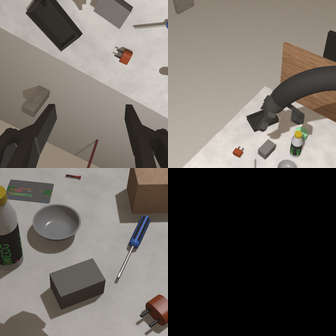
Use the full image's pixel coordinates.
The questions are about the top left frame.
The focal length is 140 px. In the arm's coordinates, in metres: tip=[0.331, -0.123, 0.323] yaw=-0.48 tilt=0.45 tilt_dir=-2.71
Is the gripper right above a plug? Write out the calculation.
Plug: at (125, 56)
Spot straight below the gripper: (130, 17)
Offset right in the image: about 0.002 m
Offset up in the image: about -0.091 m
Image right, in the arm's axes = (cos(yaw), sin(yaw)) = (cos(-0.48), sin(-0.48)) = (0.887, -0.462)
Image up, in the arm's axes = (-sin(yaw), cos(yaw)) = (0.462, 0.887)
Move = offset right * image right + offset up * image up = 0.002 * (0.887, -0.462) + (-0.091) * (0.462, 0.887) = (-0.040, -0.082) m
New position = tip + move = (0.331, -0.123) + (-0.040, -0.082) = (0.291, -0.205) m
Distance to move = sqrt((-0.040)^2 + (-0.082)^2) = 0.091 m
Lined up (within 0.02 m)? 0.091 >= 0.02, so no
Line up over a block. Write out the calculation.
Block: at (114, 11)
Spot straight below the gripper: (130, 17)
Offset right in the image: about -0.033 m
Offset up in the image: about 0.020 m
Image right, in the arm's axes = (cos(yaw), sin(yaw)) = (cos(-0.48), sin(-0.48)) = (0.887, -0.462)
Image up, in the arm's axes = (-sin(yaw), cos(yaw)) = (0.462, 0.887)
Move = offset right * image right + offset up * image up = -0.033 * (0.887, -0.462) + 0.020 * (0.462, 0.887) = (-0.020, 0.033) m
New position = tip + move = (0.331, -0.123) + (-0.020, 0.033) = (0.311, -0.090) m
Distance to move = sqrt((-0.020)^2 + 0.033^2) = 0.039 m
Lined up before the move (within 0.02 m)? 0.039 >= 0.02, so no
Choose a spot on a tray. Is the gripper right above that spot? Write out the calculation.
Tray: at (54, 22)
Spot straight below the gripper: (130, 17)
Offset right in the image: about -0.208 m
Offset up in the image: about -0.036 m
Image right, in the arm's axes = (cos(yaw), sin(yaw)) = (cos(-0.48), sin(-0.48)) = (0.887, -0.462)
Image up, in the arm's axes = (-sin(yaw), cos(yaw)) = (0.462, 0.887)
Move = offset right * image right + offset up * image up = -0.208 * (0.887, -0.462) + (-0.036) * (0.462, 0.887) = (-0.201, 0.064) m
New position = tip + move = (0.331, -0.123) + (-0.201, 0.064) = (0.130, -0.059) m
Distance to move = sqrt((-0.201)^2 + 0.064^2) = 0.211 m
Lined up (within 0.02 m)? 0.211 >= 0.02, so no
